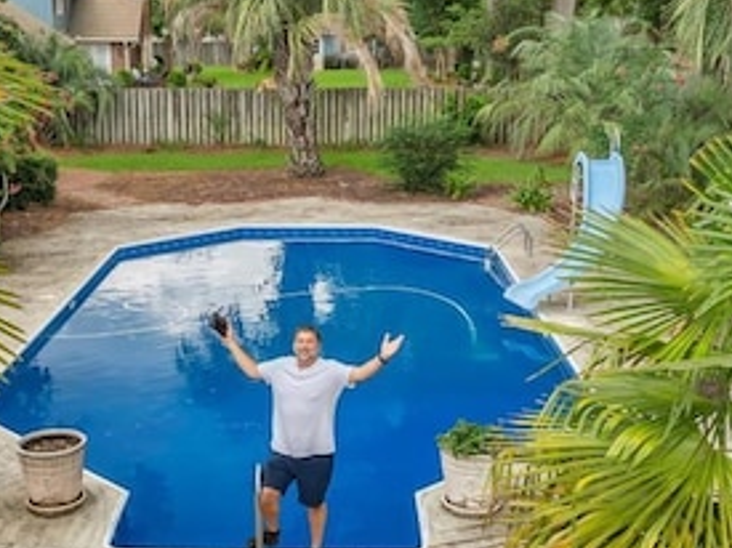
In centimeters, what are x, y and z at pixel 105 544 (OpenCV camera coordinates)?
(-164, 170, 654)

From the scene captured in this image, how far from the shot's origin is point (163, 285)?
14.1 metres

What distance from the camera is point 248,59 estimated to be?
19.6 meters

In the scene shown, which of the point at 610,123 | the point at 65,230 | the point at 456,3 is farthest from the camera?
the point at 456,3

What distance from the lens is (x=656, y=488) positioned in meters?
3.06

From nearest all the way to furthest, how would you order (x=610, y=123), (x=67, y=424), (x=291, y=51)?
(x=67, y=424) → (x=610, y=123) → (x=291, y=51)

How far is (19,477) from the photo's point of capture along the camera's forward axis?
7482 mm

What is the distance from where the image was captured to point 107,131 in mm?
23522

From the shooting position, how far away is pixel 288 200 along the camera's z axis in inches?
722

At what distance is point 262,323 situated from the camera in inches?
507

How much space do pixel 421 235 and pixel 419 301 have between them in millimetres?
2188

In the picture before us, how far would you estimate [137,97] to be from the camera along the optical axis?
23.5 metres

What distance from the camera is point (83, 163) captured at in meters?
21.8

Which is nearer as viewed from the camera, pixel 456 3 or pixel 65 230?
pixel 65 230

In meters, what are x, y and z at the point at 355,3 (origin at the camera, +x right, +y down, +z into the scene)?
(-0.20, -4.49, 17.86)

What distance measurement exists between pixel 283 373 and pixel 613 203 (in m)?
7.71

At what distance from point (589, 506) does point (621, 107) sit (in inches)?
455

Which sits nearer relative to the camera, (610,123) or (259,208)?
(610,123)

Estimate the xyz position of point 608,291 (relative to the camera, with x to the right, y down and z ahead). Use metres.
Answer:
(0.84, 0.06, 3.77)

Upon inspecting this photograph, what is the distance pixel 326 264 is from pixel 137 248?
2.75 m

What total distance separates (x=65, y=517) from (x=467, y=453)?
3054mm

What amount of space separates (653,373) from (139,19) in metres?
35.2

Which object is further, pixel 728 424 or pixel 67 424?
pixel 67 424
